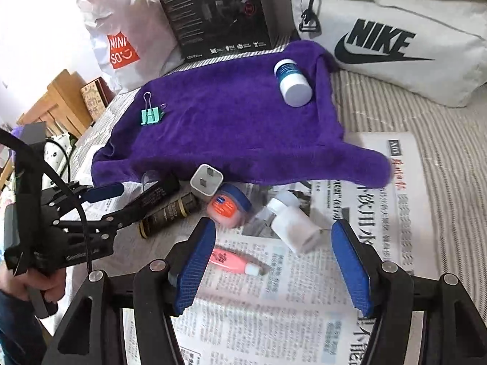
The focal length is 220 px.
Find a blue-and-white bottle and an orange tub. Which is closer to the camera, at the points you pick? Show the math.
Blue-and-white bottle: at (292, 83), depth ≈ 25.6 cm
Orange tub: at (228, 208), depth ≈ 19.4 cm
Comparison: 19.4 < 25.6
Closer to the camera: orange tub
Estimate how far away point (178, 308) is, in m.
0.060
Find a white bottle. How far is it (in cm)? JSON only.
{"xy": [294, 226], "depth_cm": 16.5}
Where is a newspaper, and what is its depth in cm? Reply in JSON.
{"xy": [269, 335], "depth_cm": 13.5}
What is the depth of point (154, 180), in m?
0.235
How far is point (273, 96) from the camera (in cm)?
30.2
